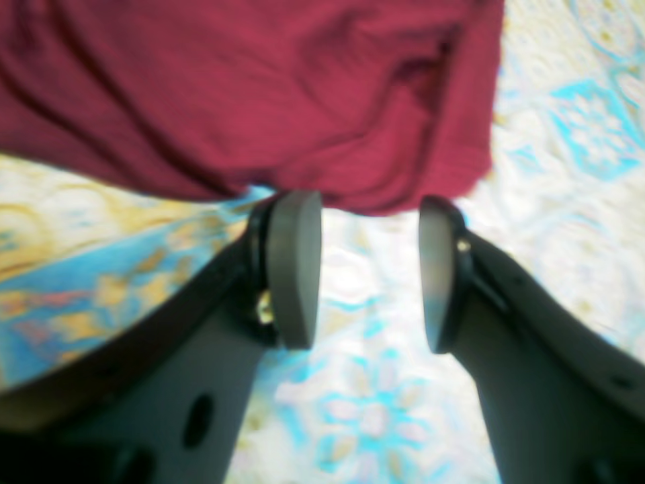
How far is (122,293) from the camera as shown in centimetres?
17.0

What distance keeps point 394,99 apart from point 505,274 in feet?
0.585

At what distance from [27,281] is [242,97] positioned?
12.7 cm

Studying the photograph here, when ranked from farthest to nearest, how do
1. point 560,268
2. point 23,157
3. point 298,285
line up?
point 560,268
point 23,157
point 298,285

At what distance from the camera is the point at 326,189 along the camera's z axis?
20.2 cm

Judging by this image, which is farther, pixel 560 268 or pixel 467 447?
pixel 560 268

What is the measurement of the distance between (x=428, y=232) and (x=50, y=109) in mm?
176

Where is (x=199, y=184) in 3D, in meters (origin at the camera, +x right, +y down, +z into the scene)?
(-0.059, -0.028, 0.187)

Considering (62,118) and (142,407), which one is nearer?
(142,407)

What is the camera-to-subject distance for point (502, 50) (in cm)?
26.3

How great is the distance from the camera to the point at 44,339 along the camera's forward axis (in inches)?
6.31

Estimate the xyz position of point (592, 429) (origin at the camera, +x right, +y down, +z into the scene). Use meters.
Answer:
(0.039, 0.027, 0.049)

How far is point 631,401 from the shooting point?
45 mm

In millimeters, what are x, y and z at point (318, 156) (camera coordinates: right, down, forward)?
(-2, -47, 203)

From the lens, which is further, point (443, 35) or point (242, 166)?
point (443, 35)

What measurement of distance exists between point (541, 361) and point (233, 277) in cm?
6.3

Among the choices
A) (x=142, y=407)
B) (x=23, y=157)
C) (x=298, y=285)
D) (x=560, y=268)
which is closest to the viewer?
(x=142, y=407)

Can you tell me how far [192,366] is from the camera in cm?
6.9

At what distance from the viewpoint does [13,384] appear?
0.507 feet

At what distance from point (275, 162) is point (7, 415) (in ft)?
0.526

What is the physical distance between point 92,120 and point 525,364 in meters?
0.198

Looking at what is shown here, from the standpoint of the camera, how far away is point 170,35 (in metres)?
0.197

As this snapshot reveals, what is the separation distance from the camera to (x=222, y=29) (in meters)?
0.205
